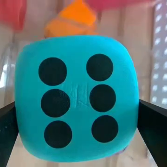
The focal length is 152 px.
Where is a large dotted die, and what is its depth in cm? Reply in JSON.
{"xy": [75, 97], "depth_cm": 9.1}
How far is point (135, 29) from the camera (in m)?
0.261
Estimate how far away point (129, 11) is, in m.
0.257
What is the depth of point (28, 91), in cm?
8.9
